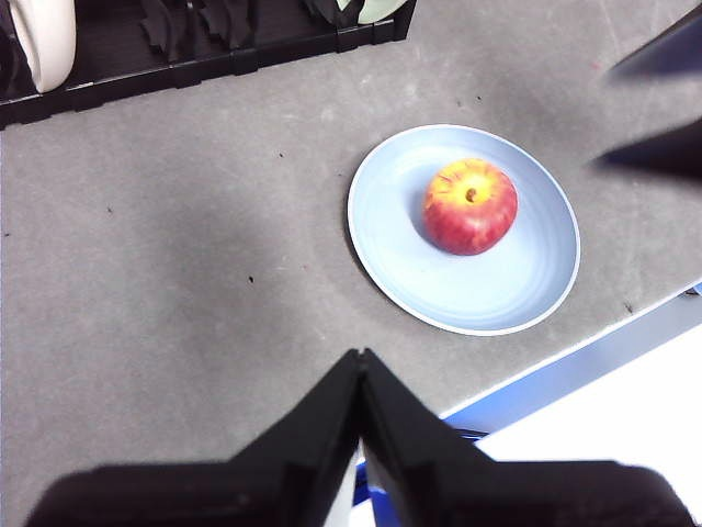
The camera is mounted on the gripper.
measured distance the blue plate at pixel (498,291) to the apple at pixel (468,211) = 7 cm
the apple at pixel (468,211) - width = 8 cm
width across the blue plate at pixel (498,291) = 20 cm
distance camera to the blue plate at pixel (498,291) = 41 cm
